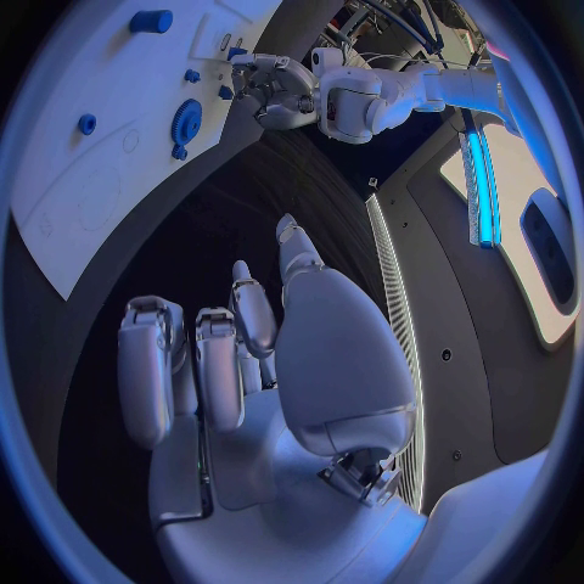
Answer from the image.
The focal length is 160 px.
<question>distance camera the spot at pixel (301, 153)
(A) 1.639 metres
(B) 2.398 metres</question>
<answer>A</answer>
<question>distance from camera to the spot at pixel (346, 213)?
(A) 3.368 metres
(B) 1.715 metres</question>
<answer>B</answer>
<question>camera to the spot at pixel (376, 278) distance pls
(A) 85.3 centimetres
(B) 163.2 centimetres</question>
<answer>B</answer>
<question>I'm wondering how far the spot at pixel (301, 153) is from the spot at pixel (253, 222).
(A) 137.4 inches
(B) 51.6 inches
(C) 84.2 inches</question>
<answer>B</answer>
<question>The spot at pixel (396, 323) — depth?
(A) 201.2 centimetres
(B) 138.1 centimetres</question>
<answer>B</answer>
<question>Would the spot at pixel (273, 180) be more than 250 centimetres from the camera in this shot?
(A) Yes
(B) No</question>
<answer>B</answer>
